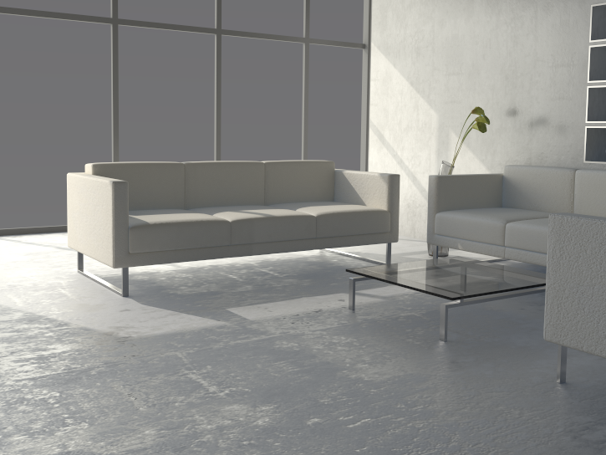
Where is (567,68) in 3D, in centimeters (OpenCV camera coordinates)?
(171, -103, 471)

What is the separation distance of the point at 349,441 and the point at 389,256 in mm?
2749

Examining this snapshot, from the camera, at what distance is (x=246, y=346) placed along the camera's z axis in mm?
2975

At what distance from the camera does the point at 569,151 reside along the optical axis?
4.75m

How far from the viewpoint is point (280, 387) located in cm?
251

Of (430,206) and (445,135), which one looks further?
(445,135)

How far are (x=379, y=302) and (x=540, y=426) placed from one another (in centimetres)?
161

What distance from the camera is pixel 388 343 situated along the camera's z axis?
304 centimetres

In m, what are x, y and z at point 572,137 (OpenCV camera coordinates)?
(1.74, -0.58, 4.72)

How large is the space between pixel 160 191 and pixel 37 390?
2141 mm

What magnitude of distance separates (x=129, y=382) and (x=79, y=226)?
1853 millimetres

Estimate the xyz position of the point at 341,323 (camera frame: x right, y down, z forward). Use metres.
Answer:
(0.17, 0.43, 3.35)

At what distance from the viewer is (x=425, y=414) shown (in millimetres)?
2282

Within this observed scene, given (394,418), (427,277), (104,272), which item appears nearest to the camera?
(394,418)

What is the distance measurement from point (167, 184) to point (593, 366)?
2.69 meters

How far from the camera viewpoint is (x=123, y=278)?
381cm

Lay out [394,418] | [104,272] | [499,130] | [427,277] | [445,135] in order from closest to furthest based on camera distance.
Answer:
[394,418], [427,277], [104,272], [499,130], [445,135]

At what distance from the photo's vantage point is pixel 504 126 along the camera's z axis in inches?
204

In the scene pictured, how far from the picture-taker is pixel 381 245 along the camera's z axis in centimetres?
564

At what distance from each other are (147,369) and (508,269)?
187 centimetres

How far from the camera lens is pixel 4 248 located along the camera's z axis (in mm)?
5270

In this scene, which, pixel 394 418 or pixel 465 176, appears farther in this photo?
pixel 465 176

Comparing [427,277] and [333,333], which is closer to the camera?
[333,333]
